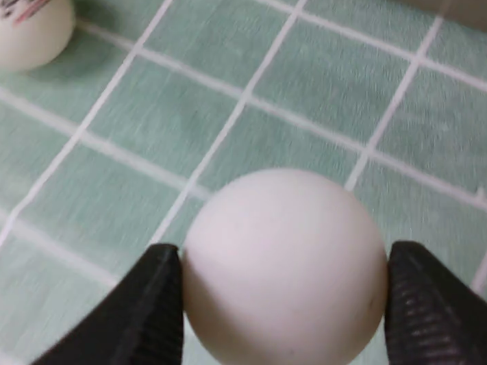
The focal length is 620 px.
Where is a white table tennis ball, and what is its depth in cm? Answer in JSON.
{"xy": [284, 256], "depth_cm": 10.1}
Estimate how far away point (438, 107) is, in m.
0.197
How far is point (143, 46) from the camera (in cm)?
21.9
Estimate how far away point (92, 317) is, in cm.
8.9
